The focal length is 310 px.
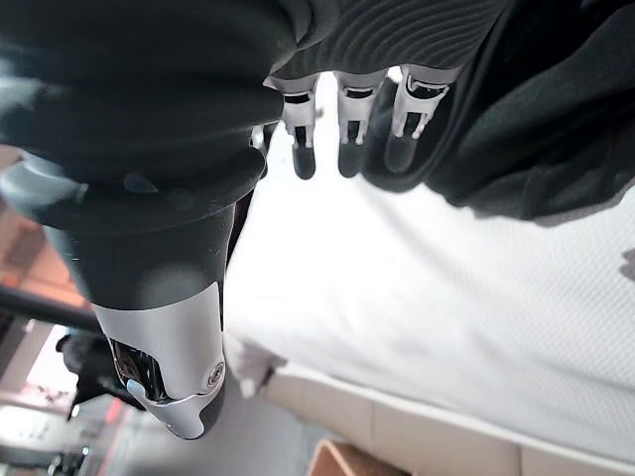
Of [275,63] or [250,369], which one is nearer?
[275,63]

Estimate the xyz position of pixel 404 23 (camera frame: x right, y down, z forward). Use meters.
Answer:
(0.023, -0.055, 0.076)

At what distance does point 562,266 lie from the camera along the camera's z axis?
202 mm

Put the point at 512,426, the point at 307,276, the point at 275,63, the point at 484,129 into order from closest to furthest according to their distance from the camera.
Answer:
the point at 275,63 → the point at 484,129 → the point at 512,426 → the point at 307,276

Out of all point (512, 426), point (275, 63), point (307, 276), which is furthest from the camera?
point (307, 276)

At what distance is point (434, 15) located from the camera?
74 millimetres

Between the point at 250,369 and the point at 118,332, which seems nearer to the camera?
the point at 118,332

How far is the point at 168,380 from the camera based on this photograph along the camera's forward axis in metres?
0.082

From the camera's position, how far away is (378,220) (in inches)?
13.60

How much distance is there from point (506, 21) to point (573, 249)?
0.138 m

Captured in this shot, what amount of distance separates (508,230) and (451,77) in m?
0.161

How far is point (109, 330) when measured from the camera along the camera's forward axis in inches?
2.94

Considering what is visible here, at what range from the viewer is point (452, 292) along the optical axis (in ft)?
0.869

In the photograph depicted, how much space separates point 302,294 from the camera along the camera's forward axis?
1.514ft

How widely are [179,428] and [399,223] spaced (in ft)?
0.886

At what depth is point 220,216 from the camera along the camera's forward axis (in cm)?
6.8

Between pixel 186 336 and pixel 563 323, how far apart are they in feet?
0.786

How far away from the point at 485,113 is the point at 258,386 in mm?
860

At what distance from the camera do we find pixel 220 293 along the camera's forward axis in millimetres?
82

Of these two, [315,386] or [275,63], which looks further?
[315,386]

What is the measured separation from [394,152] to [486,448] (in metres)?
0.373

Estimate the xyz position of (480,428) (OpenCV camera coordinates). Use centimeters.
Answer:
(19.9, 20.4, 36.0)

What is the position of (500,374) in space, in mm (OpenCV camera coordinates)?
(163, 104, 266)
